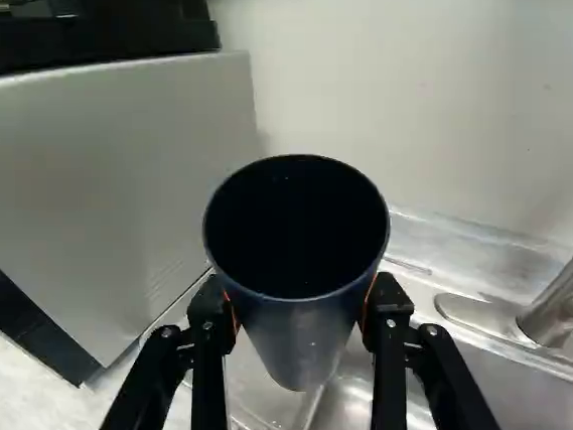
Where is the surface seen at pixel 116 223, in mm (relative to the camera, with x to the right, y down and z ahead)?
(-172, 8, 250)

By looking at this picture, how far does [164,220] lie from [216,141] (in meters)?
0.126

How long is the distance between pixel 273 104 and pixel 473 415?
464 mm

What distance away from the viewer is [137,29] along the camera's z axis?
243mm

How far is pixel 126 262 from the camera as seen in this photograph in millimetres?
272

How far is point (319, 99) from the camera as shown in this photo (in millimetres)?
400

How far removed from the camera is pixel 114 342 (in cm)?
28.6

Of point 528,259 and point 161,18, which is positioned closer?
point 161,18

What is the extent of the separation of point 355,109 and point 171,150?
0.279 m

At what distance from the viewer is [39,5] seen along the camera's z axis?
19.4 centimetres

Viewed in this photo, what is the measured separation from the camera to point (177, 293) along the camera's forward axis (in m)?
0.356

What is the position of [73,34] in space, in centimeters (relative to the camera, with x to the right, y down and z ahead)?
(-17.5, -14.8, 19.9)

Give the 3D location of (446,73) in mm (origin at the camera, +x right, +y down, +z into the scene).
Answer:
(211, -187, 307)

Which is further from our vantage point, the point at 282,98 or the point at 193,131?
the point at 282,98

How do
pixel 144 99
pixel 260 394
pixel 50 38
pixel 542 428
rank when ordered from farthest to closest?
pixel 542 428 → pixel 260 394 → pixel 144 99 → pixel 50 38

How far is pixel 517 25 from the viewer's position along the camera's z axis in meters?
0.254

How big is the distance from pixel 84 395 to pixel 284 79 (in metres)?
0.521

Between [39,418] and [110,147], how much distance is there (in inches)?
12.55

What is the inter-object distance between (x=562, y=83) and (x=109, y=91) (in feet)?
1.578

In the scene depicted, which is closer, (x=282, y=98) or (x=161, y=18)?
(x=161, y=18)

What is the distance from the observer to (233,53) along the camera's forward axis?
32.9 cm

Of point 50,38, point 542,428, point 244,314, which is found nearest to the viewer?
point 244,314

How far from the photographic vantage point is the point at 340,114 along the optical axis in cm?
39.7
